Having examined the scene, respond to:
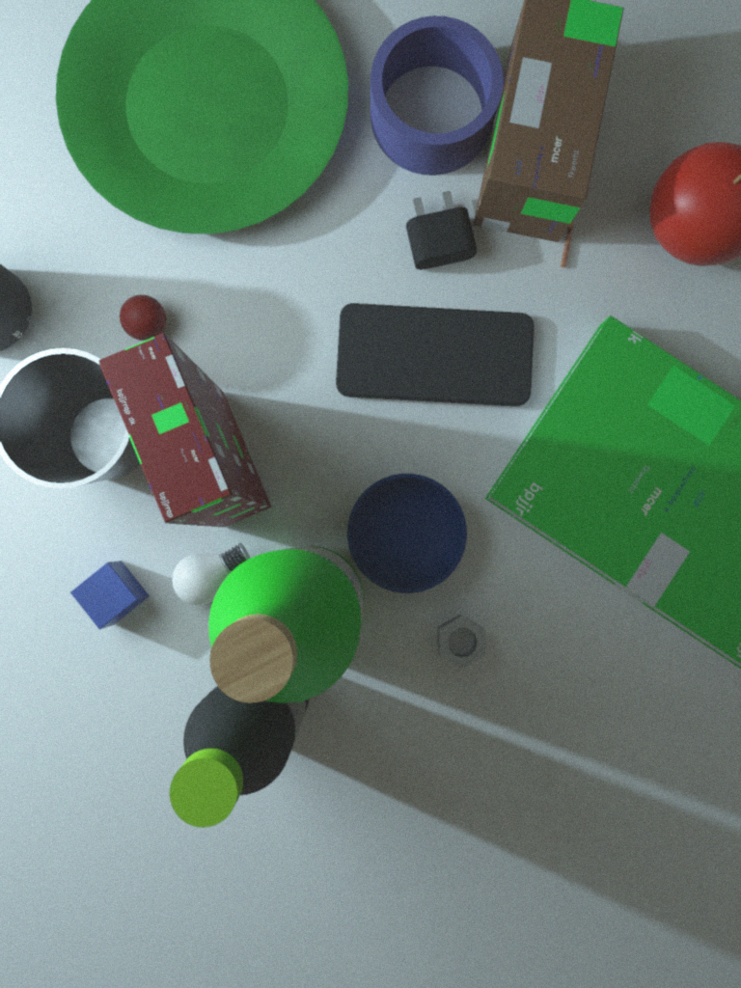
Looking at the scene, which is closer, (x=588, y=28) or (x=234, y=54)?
(x=588, y=28)

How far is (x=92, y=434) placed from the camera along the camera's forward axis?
598mm

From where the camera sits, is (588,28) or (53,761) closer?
(588,28)

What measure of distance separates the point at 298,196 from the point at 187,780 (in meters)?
0.410

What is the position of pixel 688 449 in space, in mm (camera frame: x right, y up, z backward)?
(223, 31, -574)

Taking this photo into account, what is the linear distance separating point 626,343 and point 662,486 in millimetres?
103

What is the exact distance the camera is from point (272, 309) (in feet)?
1.990

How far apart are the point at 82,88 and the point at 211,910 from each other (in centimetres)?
60.1

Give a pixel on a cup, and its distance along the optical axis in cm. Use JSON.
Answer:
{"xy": [63, 422], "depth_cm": 58.4}

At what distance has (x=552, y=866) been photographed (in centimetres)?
58.5

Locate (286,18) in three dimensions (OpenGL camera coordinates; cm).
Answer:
(-6.2, 35.0, -60.4)

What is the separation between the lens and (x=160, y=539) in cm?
59.8

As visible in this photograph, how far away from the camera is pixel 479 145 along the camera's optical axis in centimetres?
59.4

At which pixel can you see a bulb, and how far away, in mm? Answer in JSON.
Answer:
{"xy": [205, 574], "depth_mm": 563}

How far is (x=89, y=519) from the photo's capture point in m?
0.598

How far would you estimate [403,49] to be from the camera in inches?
22.95

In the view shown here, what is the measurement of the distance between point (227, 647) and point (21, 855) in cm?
40.6

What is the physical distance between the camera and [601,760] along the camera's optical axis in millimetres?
589

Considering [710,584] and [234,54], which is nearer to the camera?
[710,584]
